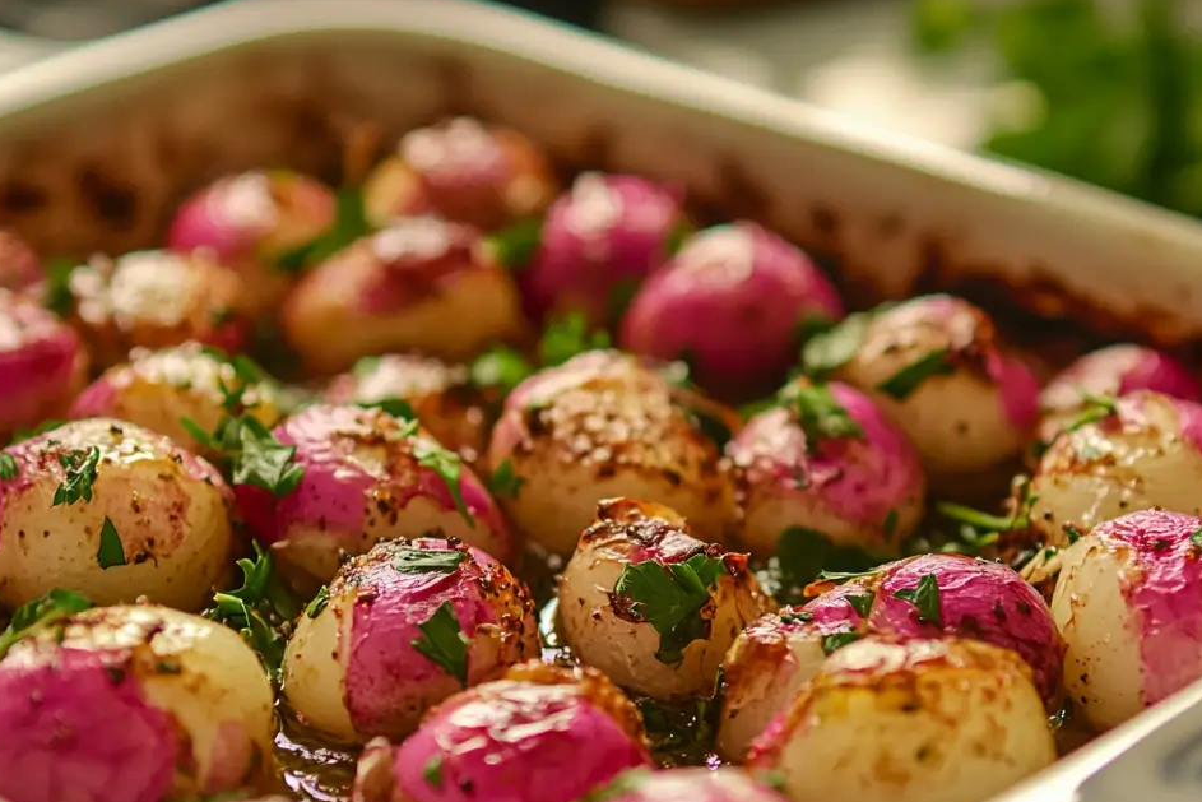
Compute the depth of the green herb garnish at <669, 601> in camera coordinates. 0.346 metres
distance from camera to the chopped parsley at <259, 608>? 0.367 metres
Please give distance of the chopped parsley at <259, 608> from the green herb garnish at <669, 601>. 0.055 metres
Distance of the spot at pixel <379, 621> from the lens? 0.338 metres
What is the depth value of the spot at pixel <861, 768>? 0.308 metres
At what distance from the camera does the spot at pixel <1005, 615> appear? 0.337 metres
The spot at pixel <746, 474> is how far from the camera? 0.384 metres
